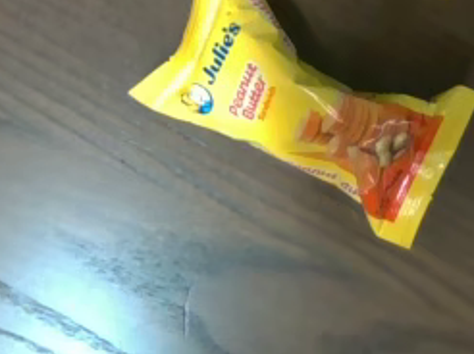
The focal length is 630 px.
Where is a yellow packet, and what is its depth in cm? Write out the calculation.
Pixel: (372, 143)
Edges: (186, 29), (441, 172)
Apparent span = √((441 - 186)² + (172 - 29)²) = 292 px
True span ≈ 10.9 cm
Depth = focal length × true span / apparent span = 630 × 10.9 / 292 = 23.5 cm
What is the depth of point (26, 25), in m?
0.249
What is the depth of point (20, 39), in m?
0.249
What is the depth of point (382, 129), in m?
0.221
